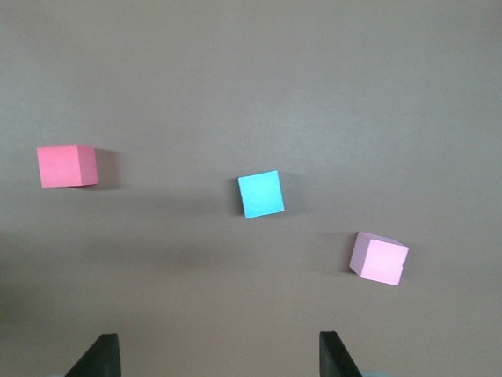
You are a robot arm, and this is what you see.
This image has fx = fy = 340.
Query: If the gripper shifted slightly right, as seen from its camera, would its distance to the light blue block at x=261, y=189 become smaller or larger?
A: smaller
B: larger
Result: A
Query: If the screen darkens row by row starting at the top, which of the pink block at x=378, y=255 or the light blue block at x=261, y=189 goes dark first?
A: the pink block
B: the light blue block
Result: B
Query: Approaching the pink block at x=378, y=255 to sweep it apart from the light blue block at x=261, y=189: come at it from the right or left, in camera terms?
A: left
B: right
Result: A
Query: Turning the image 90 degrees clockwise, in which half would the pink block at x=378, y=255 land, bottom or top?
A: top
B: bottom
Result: B
